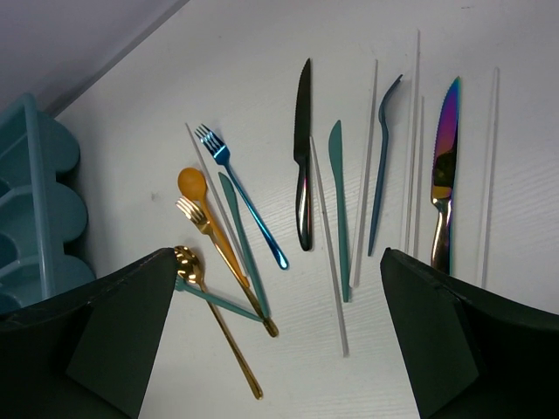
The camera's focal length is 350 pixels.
If a cursor moved straight across the picture from left to right, would it pass the iridescent purple knife at (x=445, y=147) before the black knife at (x=301, y=158)?
A. no
B. yes
Answer:
A
If I slice the image with a vertical cut through the gripper, which piece, left or right, would contain the iridescent purple knife at (x=445, y=147)?
A. right
B. left
Answer:
A
